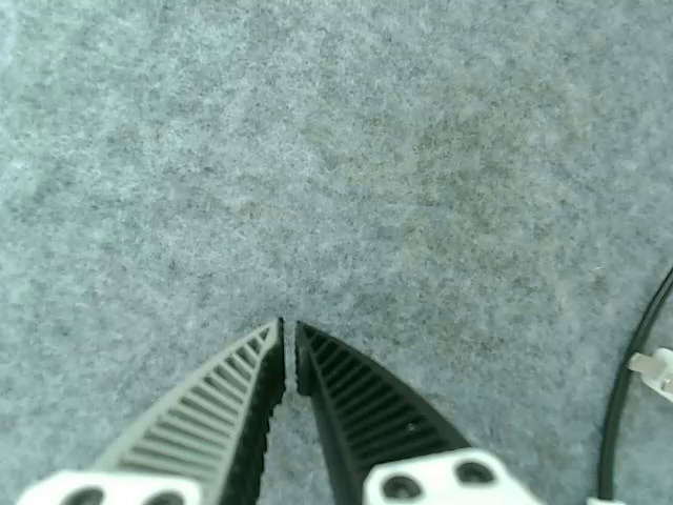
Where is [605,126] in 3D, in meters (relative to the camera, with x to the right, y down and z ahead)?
(0.103, -0.048, 0.182)

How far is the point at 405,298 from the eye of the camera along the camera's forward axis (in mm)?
157

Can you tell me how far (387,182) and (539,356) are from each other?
8.0 centimetres

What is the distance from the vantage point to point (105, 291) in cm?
13.9

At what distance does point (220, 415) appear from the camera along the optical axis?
0.298 feet

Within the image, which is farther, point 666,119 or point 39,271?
point 666,119

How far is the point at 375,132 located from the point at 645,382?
0.131m

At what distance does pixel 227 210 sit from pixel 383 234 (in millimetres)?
51

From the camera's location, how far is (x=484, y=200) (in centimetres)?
16.8

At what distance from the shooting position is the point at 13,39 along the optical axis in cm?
14.2

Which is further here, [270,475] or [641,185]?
[641,185]

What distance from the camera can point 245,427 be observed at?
87mm

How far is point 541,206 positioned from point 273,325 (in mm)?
108

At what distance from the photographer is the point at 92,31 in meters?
0.147

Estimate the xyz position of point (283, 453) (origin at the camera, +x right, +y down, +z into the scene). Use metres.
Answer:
(-0.015, 0.060, 0.143)

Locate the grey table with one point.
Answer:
(317, 158)

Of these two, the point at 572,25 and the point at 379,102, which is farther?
the point at 572,25

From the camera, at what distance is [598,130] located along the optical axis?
181 mm
